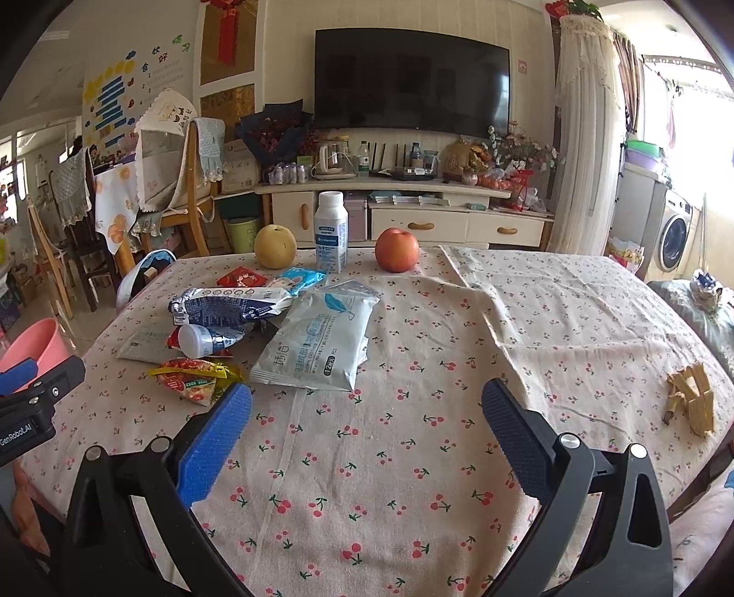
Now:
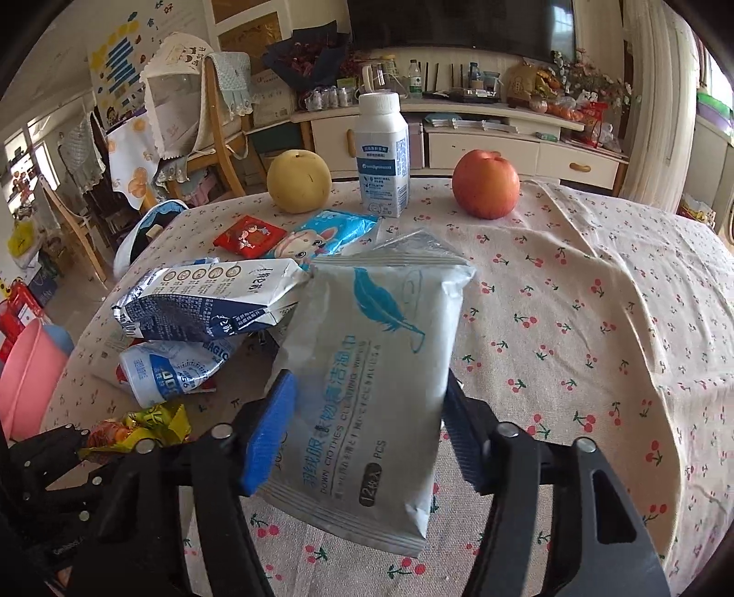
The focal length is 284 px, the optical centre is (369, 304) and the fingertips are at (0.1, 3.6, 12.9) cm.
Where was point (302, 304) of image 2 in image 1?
[292, 303]
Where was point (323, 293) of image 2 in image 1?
[309, 299]
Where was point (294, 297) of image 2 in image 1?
[288, 303]
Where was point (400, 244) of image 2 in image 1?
[339, 286]
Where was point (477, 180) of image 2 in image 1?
[389, 248]
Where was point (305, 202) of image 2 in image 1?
[279, 261]
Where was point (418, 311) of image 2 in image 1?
[352, 307]
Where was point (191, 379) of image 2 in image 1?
[229, 339]
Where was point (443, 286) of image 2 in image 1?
[364, 301]
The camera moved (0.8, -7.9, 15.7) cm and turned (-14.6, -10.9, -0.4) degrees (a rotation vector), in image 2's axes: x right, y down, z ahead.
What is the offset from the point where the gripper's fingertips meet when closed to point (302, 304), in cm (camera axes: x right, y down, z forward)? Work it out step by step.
Same point in image 1: (292, 303)
Lens distortion: small
Corrected for the turn = (292, 303) rotated by (14.6, 10.9, 0.4) degrees = (347, 230)
Shift in y = 230 - 304 = -74 px
Pixels from centre = 230 - 304 = -74 px
Depth = (focal length × move down - pixels from centre × move ahead) / shift = (284 × (-7.9) - (-74) × 15.7) / (-74) = (-2243.6 - (-1161.8)) / (-74) = -1081.8 / (-74) = 14.6 cm
Right of the camera = (x - centre x) × depth / focal length = (302 - 369) × 14.6 / 284 = -3.4 cm
Down from the camera = (y - centre y) × depth / focal length = (304 - 304) × 14.6 / 284 = 0.0 cm
Offset = (right, down, depth) - fingertips = (-3.4, 0.0, 14.6) - (0.1, 3.6, 12.9) = (-3.5, -3.6, 1.7) cm
Would closing now pinch that exact spot? no
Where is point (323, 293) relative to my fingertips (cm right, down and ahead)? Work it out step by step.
Same point in image 1: (309, 299)
Lens distortion: small
Corrected for the turn = (309, 299) rotated by (14.6, 10.9, 0.4) degrees = (363, 225)
Shift in y = 225 - 293 = -68 px
Pixels from centre = 225 - 304 = -79 px
Depth = (focal length × move down - pixels from centre × move ahead) / shift = (284 × (-7.9) - (-79) × 15.7) / (-68) = (-2243.6 - (-1240.3)) / (-68) = -1003.3 / (-68) = 14.8 cm
Right of the camera = (x - centre x) × depth / focal length = (323 - 369) × 14.8 / 284 = -2.4 cm
Down from the camera = (y - centre y) × depth / focal length = (293 - 304) × 14.8 / 284 = -0.6 cm
Offset = (right, down, depth) - fingertips = (-2.4, -0.6, 14.8) - (0.1, 3.6, 12.9) = (-2.5, -4.2, 1.9) cm
Would closing now pinch that exact spot? no
